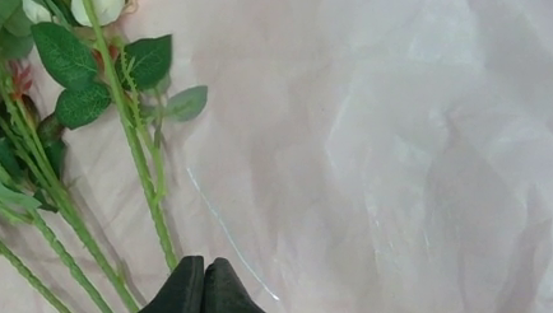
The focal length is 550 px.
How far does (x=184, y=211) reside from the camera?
1.056 feet

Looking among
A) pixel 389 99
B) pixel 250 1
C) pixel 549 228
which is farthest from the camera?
pixel 250 1

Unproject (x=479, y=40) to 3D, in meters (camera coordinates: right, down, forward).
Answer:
(0.100, -0.057, 0.293)

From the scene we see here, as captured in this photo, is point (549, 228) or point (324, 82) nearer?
point (549, 228)

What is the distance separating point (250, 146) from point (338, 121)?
0.166 feet

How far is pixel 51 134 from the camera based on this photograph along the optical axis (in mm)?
342

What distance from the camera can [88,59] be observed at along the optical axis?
32.3cm

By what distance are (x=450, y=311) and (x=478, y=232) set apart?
0.042m

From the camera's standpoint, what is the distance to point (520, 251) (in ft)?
0.913

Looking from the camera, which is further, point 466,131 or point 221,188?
point 221,188

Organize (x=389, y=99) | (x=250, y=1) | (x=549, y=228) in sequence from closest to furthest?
(x=549, y=228)
(x=389, y=99)
(x=250, y=1)

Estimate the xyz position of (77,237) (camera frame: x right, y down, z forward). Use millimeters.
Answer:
(-128, 52, 339)

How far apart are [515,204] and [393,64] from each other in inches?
3.66

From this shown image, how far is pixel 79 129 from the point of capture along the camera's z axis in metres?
0.347

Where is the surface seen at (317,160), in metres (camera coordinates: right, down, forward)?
(0.022, 0.003, 0.306)

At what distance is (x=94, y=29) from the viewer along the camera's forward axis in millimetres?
314

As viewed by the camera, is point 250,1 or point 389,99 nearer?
point 389,99

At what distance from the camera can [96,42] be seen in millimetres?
318

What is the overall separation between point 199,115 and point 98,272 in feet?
0.387

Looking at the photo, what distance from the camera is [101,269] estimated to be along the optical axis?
333mm

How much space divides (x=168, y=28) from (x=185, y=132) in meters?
0.065

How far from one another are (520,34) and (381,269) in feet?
0.440

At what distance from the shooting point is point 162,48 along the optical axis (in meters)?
0.331
